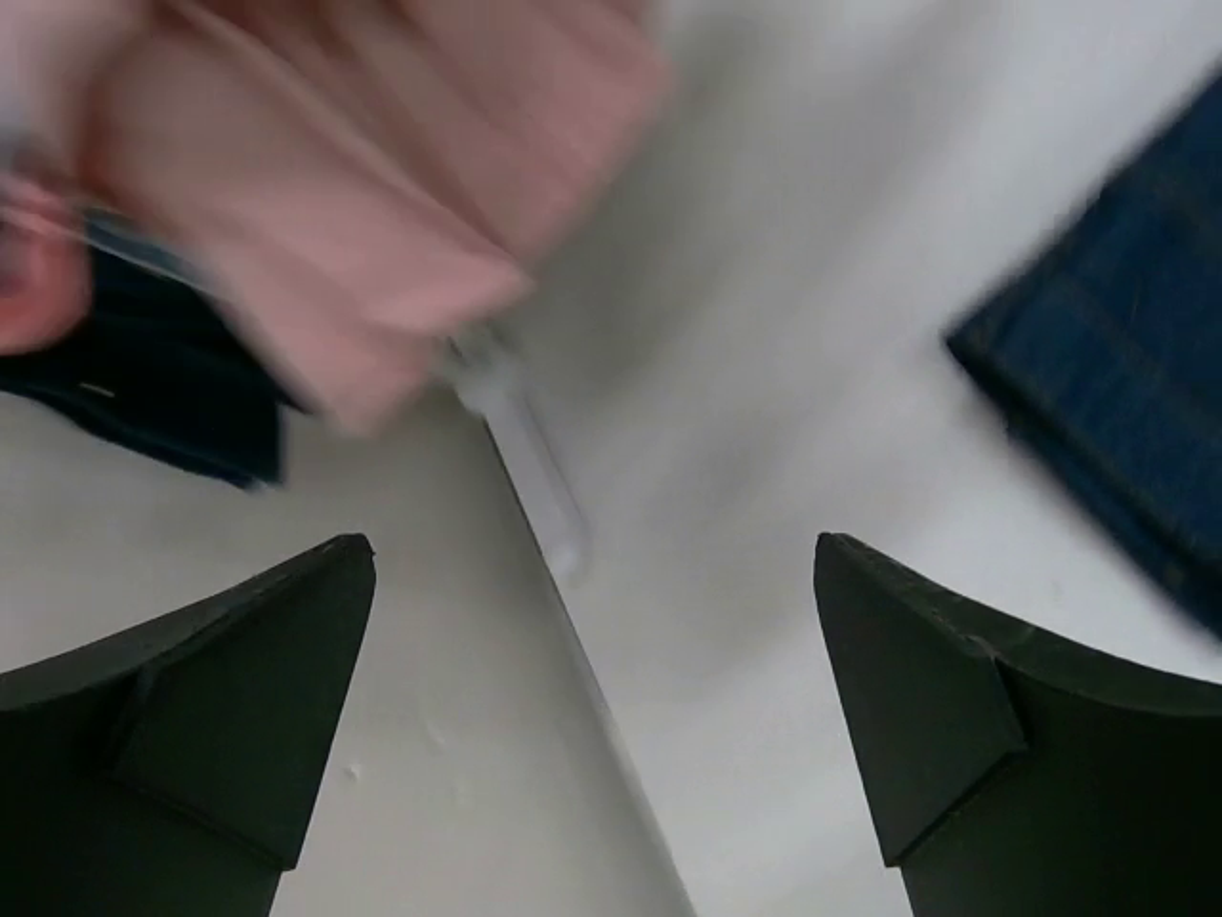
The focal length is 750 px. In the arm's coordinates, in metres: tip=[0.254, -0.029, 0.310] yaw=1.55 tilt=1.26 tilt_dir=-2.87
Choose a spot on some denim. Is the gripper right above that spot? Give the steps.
Denim: pixel (1096, 348)
Going straight down, the gripper lands at: (996, 614)
Offset right in the picture ≈ 0.064 m
Offset up in the picture ≈ 0.109 m
Picture right, in the arm's axes = (cos(yaw), sin(yaw)) = (cos(1.55), sin(1.55)) = (0.021, 1.000)
Picture up, in the arm's axes = (-sin(yaw), cos(yaw)) = (-1.000, 0.021)
Move = offset right · picture right + offset up · picture up = 0.064 · (0.021, 1.000) + 0.109 · (-1.000, 0.021) = (-0.108, 0.066) m
Goal = tip + move = (0.254, -0.029) + (-0.108, 0.066) = (0.146, 0.037) m
Length of the move = √((-0.108)² + 0.066²) = 0.127 m
Lined up (within 0.02 m)? 0.127 ≥ 0.02, so no
